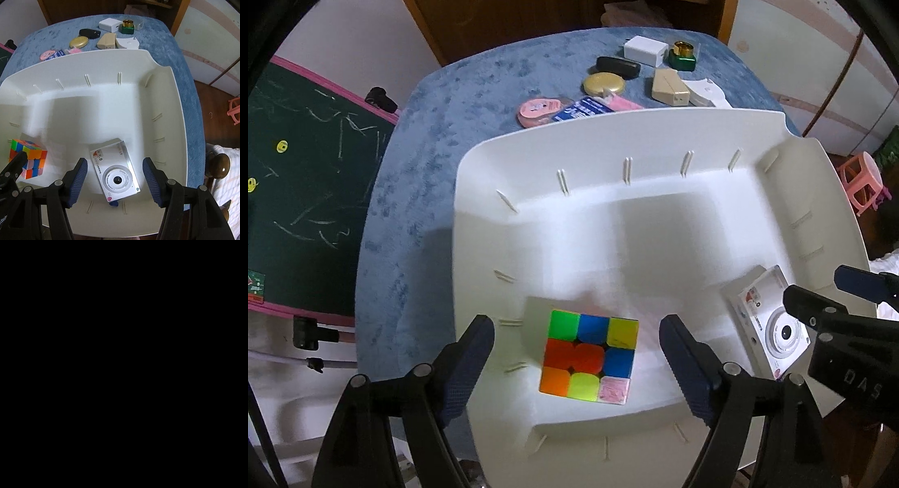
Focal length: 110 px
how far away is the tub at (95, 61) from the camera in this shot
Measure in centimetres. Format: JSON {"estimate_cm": 14.9}
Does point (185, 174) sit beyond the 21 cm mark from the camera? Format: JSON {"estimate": false}
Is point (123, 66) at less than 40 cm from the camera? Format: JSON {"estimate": true}
